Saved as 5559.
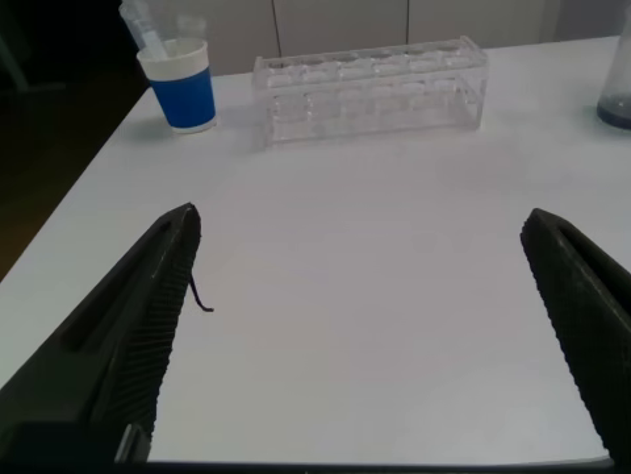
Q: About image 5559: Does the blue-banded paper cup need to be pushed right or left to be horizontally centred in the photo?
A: right
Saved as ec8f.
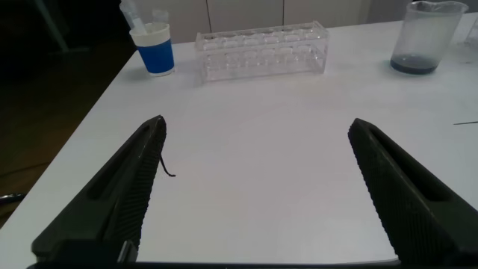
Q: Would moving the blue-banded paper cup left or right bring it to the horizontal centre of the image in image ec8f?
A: right
